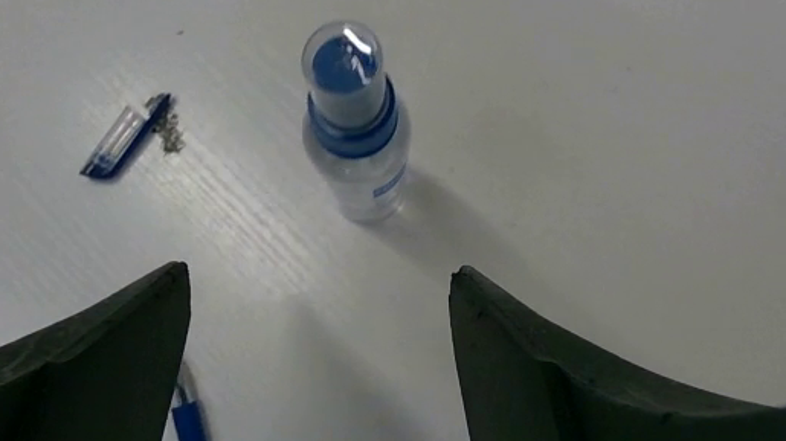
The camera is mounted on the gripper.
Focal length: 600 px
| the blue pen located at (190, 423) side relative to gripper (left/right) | left |
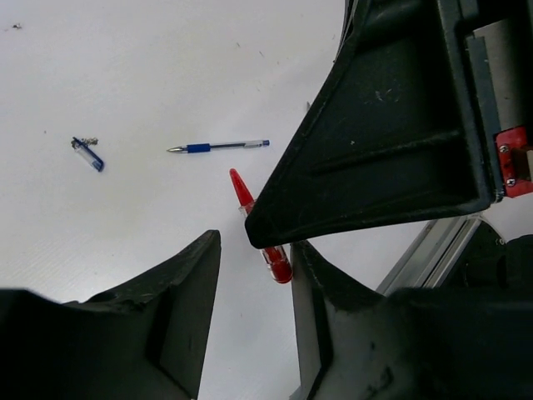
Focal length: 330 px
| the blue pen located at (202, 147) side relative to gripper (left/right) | left |
